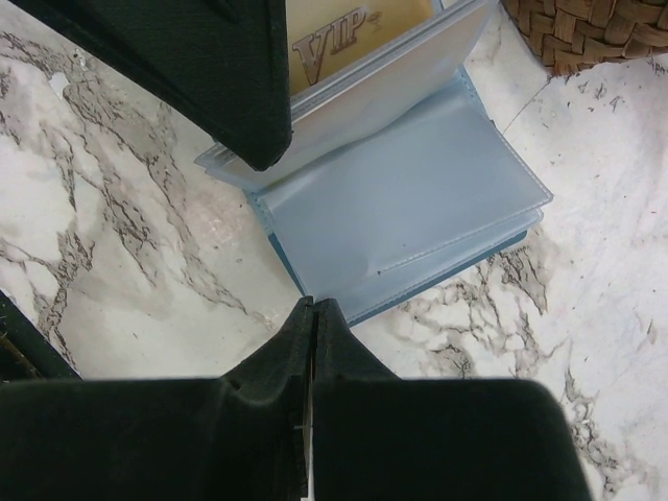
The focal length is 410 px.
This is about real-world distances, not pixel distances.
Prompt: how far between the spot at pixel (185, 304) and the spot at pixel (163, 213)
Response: It comes to 0.042 meters.

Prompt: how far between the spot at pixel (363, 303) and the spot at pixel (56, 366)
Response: Around 0.147 meters, point to point.

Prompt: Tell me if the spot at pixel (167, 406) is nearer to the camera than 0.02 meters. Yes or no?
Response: No

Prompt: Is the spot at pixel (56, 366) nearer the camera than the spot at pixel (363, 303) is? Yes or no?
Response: No

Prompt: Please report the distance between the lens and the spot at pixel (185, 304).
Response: Around 0.183 meters.

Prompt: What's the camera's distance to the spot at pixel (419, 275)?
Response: It's 0.145 meters away.

